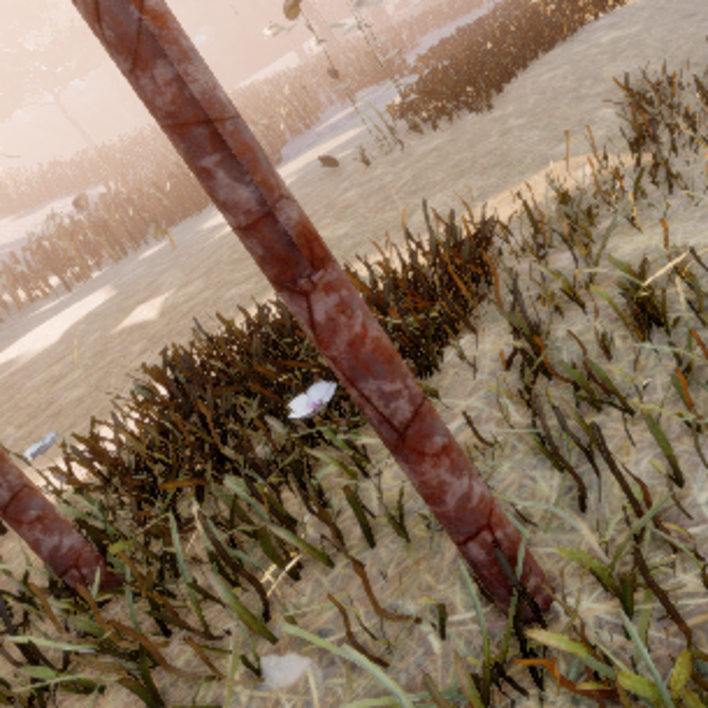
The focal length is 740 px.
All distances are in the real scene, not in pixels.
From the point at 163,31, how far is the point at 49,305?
16310 millimetres

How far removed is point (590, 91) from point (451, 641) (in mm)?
7155

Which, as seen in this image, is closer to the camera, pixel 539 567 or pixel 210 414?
pixel 539 567

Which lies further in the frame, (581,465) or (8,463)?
(8,463)

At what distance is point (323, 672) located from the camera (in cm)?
241

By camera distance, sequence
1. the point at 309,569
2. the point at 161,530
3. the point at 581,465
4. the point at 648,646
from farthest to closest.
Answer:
the point at 161,530, the point at 309,569, the point at 581,465, the point at 648,646

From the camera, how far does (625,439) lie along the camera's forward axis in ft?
8.12

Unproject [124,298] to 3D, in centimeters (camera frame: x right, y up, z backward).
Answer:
(-331, 92, -1199)

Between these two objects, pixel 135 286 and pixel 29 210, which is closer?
pixel 135 286

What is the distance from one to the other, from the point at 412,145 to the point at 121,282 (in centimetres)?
646

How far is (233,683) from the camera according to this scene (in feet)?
8.13

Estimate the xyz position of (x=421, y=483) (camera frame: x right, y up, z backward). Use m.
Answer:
(0.19, -0.32, -1.94)

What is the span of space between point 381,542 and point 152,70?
178 cm

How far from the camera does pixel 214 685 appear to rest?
2.65 metres

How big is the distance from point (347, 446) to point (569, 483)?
99 centimetres

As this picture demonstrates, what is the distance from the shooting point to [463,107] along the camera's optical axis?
33.6 feet

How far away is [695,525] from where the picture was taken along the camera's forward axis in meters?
2.04

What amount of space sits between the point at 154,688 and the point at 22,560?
248cm

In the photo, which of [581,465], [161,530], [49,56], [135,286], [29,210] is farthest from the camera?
[49,56]

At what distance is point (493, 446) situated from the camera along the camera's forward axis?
8.81ft

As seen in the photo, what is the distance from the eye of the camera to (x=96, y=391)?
26.1ft

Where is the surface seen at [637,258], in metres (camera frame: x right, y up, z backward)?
(1.45, 0.49, -3.58)

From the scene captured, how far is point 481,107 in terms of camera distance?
917cm
